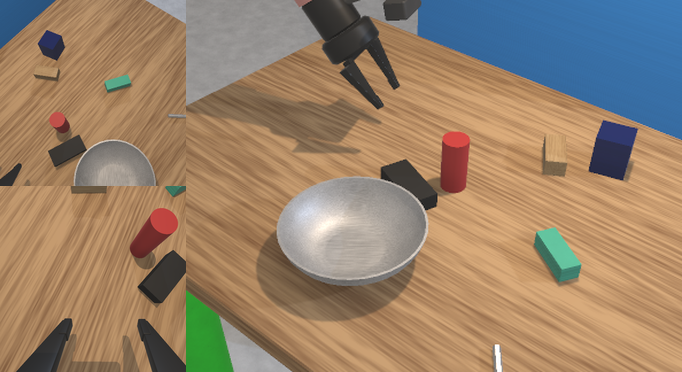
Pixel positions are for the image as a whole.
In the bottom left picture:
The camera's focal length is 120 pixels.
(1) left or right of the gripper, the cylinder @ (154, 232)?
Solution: right
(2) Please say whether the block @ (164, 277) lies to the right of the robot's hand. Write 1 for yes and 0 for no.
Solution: 1
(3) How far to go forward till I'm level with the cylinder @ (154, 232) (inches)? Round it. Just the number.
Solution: 3
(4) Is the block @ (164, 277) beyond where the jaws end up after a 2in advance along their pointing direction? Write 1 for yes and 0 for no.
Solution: 1
